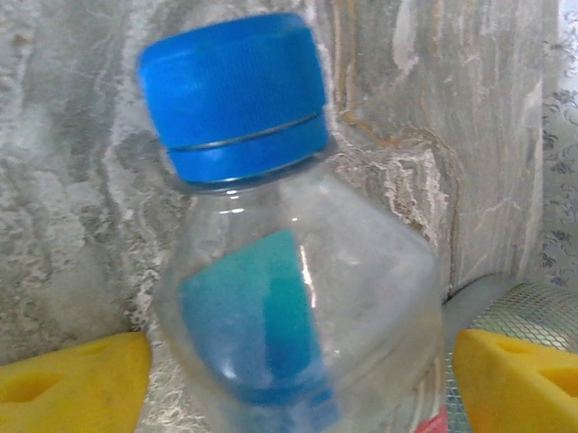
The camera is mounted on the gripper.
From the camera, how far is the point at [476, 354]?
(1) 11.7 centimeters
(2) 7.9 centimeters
(2) 7.9 centimeters
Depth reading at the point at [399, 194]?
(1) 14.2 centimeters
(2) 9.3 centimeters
(1) 14.2 centimeters
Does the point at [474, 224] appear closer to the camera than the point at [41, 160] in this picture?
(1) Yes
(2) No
(2) No
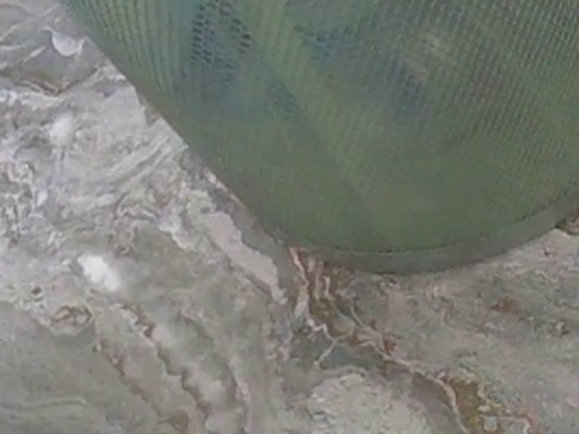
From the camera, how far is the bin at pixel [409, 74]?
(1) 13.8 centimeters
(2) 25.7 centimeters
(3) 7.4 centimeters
(2) 25.7 centimeters
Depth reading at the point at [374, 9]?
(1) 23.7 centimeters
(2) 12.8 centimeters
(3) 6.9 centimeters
(1) 23.7 centimeters
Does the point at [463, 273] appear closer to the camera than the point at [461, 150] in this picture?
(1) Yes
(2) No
(2) No
